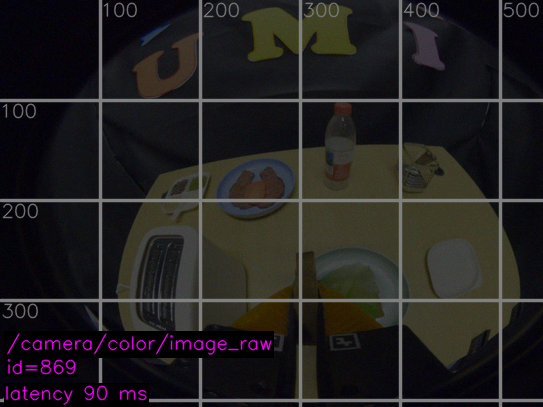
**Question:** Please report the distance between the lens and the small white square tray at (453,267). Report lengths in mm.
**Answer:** 198 mm

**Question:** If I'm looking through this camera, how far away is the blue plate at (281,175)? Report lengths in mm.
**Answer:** 484 mm

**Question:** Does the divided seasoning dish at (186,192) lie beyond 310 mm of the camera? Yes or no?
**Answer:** yes

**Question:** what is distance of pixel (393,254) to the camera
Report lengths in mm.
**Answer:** 278 mm

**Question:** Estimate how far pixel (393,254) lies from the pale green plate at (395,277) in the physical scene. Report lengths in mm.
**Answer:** 60 mm

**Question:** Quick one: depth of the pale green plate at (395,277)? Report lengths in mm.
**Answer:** 237 mm

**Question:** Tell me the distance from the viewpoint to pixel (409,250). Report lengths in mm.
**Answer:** 270 mm

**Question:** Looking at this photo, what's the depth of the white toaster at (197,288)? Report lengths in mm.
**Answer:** 164 mm

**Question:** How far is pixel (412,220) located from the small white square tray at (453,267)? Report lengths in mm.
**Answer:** 165 mm

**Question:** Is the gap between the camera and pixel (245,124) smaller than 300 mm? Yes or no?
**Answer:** no

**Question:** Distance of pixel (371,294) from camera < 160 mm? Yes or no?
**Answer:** no

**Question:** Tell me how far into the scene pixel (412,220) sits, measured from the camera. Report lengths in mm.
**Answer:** 315 mm

